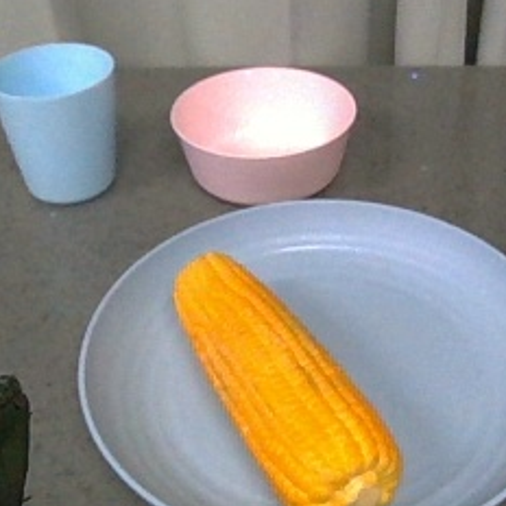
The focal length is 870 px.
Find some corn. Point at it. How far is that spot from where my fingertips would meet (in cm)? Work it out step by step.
Where the fingertips would meet: at (380, 397), depth ≈ 10.0 cm
Corn: at (315, 432), depth ≈ 33.9 cm
Ahead = object depth - fingertip depth = 33.9 - 10.0 = 23.9 cm
Right of the fingertips ≈ -0.7 cm
Down from the fingertips ≈ 6.7 cm
Straight-line distance = √(ahead² + right² + down²) = √(23.9² + (-0.7)² + 6.7²) = 24.8 cm
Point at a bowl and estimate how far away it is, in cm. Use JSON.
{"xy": [264, 131], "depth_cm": 61.4}
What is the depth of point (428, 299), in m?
0.464
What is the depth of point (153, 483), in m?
0.352
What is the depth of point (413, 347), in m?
0.435
